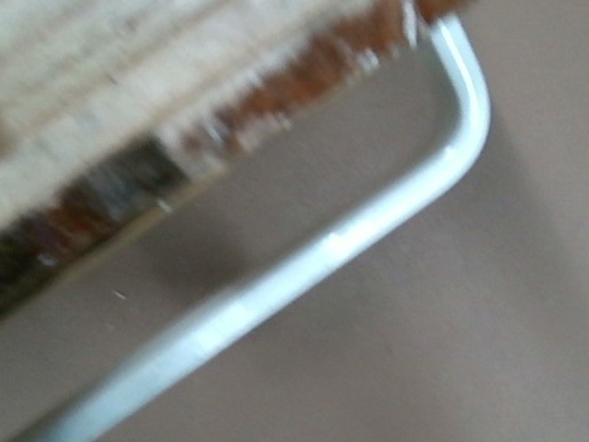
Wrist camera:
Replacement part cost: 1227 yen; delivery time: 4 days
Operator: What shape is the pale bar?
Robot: It is a long straight bar with a rounded bend near one end.
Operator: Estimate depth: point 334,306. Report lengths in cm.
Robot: 27 centimeters.
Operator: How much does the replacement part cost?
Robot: 1227 yen
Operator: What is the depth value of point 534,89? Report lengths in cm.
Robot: 28 centimeters.
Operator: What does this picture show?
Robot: A blurry close-up shows a pale bent bar next to the rough, worn edge of something that looks like wood, against a plain brownish surface.
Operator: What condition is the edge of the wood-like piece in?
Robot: Rough and worn
